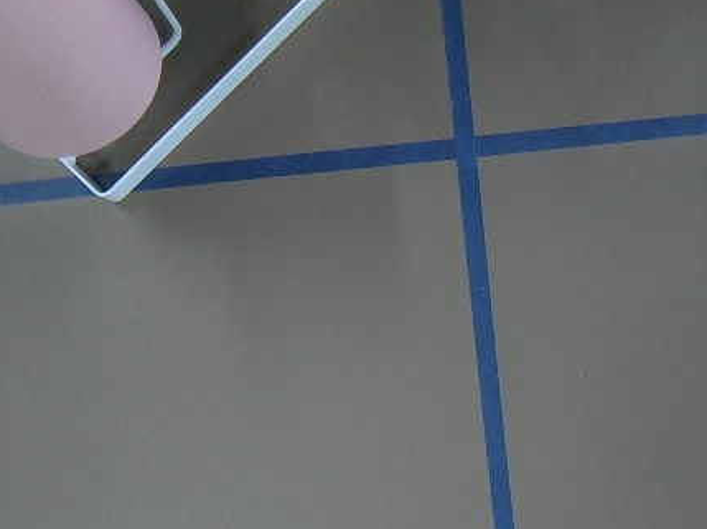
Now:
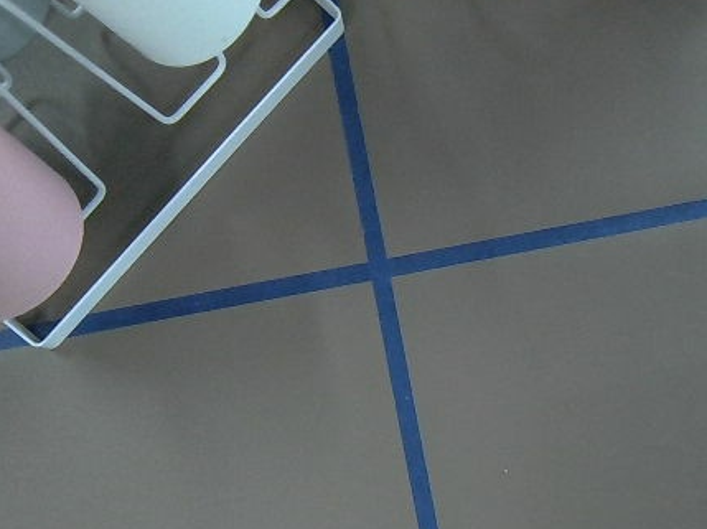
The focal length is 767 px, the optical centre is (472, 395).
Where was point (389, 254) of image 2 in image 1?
[477, 132]
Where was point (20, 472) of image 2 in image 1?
[76, 328]
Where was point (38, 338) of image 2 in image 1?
[102, 189]
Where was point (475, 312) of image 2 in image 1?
[563, 203]
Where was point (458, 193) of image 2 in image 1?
[558, 71]
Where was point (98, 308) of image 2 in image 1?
[166, 163]
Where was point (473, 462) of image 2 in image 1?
[546, 362]
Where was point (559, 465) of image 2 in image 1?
[636, 374]
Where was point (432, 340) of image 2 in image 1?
[515, 229]
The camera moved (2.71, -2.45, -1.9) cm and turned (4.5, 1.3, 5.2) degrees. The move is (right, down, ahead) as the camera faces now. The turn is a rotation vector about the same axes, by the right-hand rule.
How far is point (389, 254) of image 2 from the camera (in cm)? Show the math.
Match in image 1: (477, 132)
Lens distortion: small
With the camera's turn undone = (477, 132) rotated by (-4.5, -1.3, -5.2) degrees = (439, 199)
Parallax in y = 199 - 254 = -55 px
Pixels from centre = 199 - 395 = -196 px
Depth = (focal length × move down - pixels from centre × move ahead) / parallax = (767 × (-2.45) - (-196) × (-1.9)) / (-55) = (-1879.15 - 372.4) / (-55) = -2251.55 / (-55) = 40.9 cm
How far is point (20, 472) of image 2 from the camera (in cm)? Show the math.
Match in image 1: (76, 328)
Lens distortion: small
With the camera's turn undone = (76, 328) rotated by (-4.5, -1.3, -5.2) degrees = (53, 425)
Parallax in y = 425 - 472 = -47 px
Pixels from centre = 425 - 395 = 30 px
Depth = (focal length × move down - pixels from centre × move ahead) / parallax = (767 × (-2.45) - 30 × (-1.9)) / (-47) = (-1879.15 - (-57)) / (-47) = -1822.15 / (-47) = 38.8 cm
